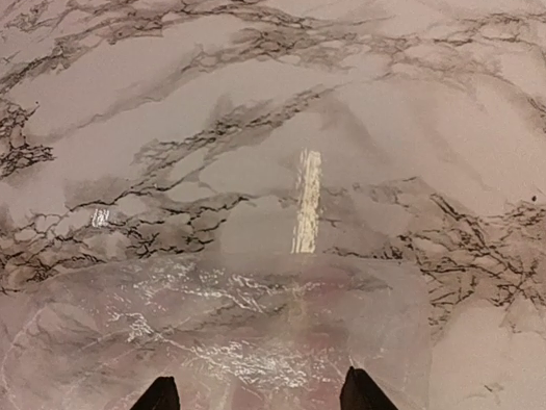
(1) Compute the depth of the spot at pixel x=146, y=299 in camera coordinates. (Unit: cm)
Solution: 19.5 cm
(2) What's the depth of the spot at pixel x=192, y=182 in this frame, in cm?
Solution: 20.7 cm
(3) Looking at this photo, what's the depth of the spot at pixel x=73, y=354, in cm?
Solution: 19.3 cm
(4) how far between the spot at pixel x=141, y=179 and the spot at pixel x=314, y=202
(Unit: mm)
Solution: 106 mm
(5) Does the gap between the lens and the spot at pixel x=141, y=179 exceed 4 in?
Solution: yep
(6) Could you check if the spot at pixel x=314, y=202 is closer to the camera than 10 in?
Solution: yep
